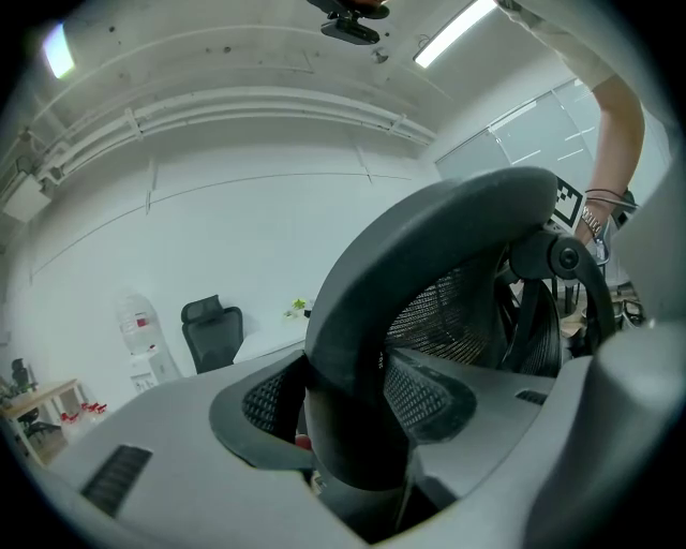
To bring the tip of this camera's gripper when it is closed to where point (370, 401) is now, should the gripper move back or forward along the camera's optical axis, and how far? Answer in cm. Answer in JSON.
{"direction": "back", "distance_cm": 1.8}

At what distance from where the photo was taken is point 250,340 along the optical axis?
1102mm

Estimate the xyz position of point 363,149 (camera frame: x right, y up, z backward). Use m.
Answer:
(0.339, 2.090, -2.378)

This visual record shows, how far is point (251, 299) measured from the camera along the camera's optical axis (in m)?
1.41

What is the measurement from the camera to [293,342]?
2.991 feet

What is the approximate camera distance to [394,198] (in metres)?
2.43

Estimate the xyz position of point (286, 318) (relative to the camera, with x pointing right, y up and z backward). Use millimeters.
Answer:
(-536, -442, -1442)

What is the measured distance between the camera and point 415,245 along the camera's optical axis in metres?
0.07

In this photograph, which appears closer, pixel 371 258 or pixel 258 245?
pixel 371 258

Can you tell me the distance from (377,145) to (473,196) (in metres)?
3.47

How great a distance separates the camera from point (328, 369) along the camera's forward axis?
8.7 cm

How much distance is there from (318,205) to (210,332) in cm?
173.4

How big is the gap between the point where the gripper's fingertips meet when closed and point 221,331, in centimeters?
154.7

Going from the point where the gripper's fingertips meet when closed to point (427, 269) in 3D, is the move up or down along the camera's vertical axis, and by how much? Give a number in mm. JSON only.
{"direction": "up", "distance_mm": 54}

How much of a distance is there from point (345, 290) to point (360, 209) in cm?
220.4

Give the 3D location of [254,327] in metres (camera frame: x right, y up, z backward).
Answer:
(-0.841, -0.525, -1.373)

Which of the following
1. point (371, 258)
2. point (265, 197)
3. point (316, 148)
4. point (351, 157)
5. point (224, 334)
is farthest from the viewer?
point (351, 157)

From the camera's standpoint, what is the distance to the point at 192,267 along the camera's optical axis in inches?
47.69

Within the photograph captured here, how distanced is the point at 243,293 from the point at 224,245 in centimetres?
51.5

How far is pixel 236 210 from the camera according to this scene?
1452 mm

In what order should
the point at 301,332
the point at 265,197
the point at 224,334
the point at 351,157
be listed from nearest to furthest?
the point at 301,332, the point at 224,334, the point at 265,197, the point at 351,157

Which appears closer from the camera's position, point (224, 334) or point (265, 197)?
point (224, 334)

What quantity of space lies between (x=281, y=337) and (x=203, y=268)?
1053 millimetres

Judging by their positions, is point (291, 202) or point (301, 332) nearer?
point (301, 332)

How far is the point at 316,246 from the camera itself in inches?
69.18

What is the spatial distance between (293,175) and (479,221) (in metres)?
2.19

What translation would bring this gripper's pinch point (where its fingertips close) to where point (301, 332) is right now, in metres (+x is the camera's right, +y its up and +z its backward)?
(-0.283, -0.345, -0.893)
